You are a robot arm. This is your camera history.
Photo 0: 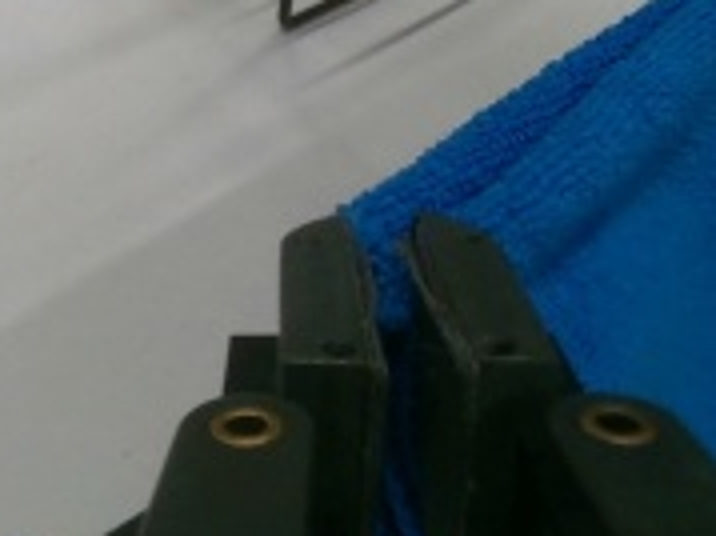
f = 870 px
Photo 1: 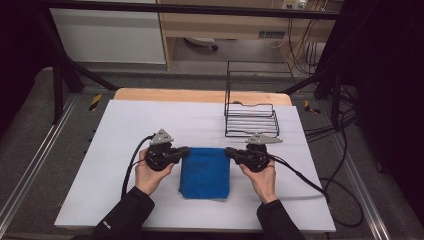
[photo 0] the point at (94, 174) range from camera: 9.4 in
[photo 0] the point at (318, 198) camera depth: 9.9 in
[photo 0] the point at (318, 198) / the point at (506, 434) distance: 7.4 in
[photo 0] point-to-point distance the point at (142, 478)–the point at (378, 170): 4.7 in
